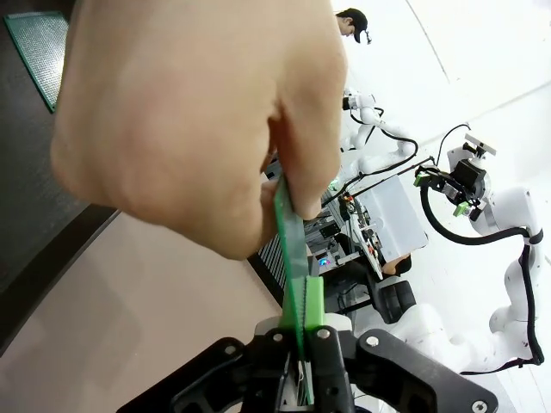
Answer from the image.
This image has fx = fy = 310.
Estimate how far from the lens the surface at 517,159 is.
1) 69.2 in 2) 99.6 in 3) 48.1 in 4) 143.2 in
4
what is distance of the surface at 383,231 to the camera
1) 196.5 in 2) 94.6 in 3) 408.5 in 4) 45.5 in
2
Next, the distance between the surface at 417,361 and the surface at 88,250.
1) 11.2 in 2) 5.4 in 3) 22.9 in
1
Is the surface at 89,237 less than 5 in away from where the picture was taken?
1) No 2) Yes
1
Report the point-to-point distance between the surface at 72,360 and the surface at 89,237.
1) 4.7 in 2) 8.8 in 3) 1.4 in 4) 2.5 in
1
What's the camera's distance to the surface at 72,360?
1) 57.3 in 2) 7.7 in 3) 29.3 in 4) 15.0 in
2
